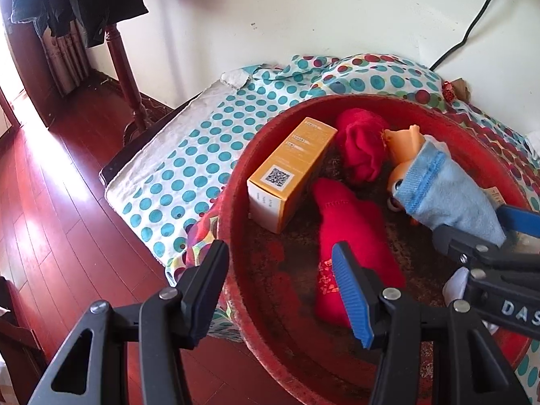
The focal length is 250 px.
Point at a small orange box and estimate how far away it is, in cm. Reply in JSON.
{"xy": [278, 185], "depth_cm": 16.7}
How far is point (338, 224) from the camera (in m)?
0.16
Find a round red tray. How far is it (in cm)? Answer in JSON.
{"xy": [315, 360], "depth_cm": 13.7}
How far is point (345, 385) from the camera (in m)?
0.12
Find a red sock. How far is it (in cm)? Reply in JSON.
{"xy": [349, 220], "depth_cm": 15.8}
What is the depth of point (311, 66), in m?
0.52
